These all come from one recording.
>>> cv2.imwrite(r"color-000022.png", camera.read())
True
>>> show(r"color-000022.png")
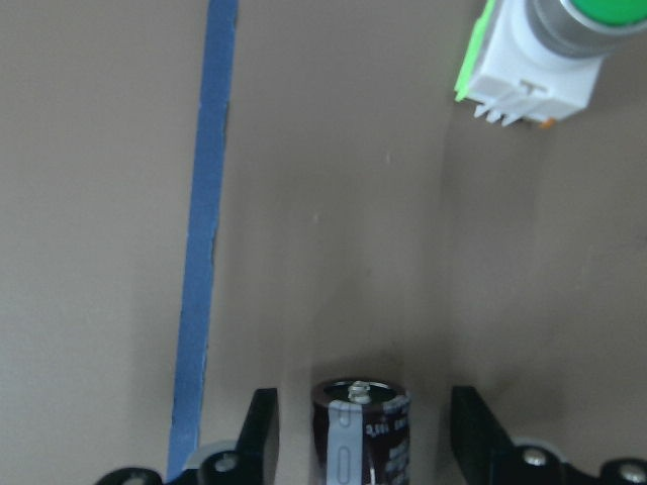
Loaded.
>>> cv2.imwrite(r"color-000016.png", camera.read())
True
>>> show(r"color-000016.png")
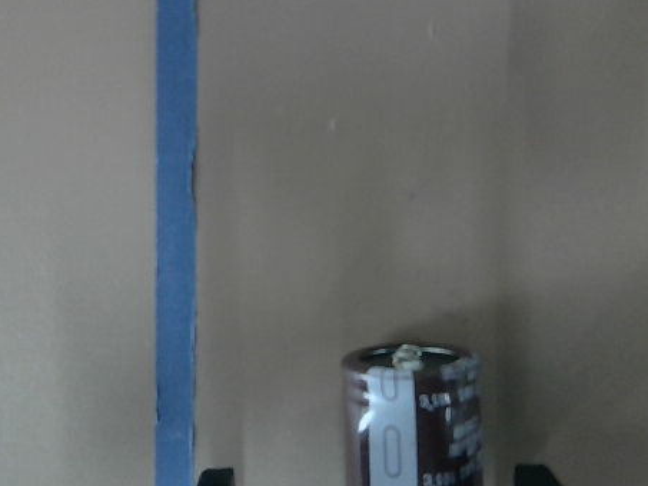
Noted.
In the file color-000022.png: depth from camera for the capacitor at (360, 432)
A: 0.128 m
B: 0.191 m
A
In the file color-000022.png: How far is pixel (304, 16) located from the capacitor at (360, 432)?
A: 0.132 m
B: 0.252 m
A
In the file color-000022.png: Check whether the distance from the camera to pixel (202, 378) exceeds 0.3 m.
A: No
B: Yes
A
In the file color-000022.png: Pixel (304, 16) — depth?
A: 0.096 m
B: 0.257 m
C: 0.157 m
C
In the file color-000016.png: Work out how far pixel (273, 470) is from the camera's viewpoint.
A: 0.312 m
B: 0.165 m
B
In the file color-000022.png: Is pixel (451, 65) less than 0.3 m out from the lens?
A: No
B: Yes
B
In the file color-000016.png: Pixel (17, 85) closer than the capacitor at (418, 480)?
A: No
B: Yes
A
